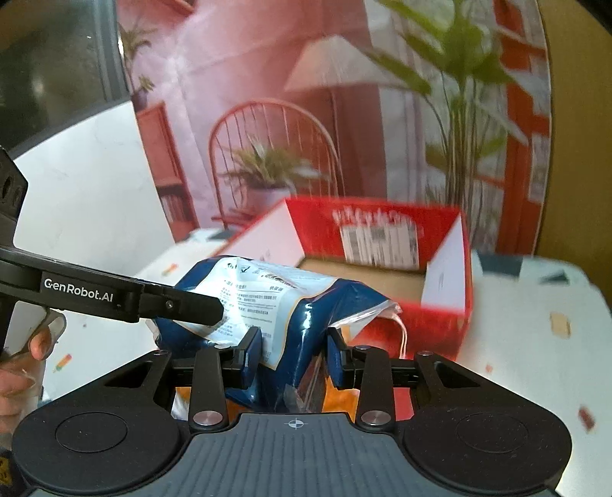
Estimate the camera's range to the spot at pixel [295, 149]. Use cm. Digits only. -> 68
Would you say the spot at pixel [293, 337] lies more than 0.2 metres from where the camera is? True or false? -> false
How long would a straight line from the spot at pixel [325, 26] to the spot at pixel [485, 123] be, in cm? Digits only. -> 39
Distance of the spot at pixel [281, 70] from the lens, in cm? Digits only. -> 56
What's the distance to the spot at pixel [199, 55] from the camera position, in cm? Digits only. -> 61
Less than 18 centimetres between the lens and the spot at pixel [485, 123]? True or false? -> false
